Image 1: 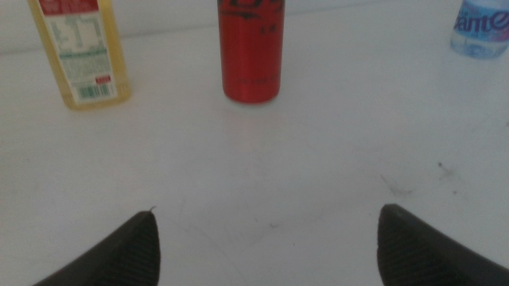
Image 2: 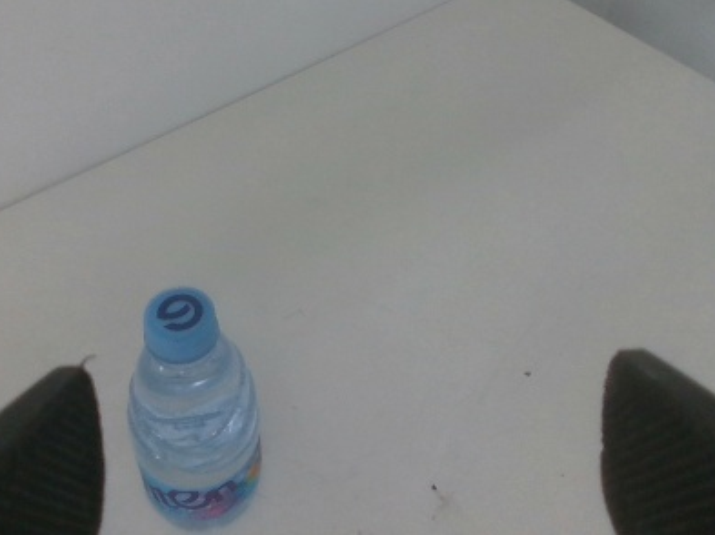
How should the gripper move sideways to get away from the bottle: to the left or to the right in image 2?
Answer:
right
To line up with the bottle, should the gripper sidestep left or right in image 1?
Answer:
left
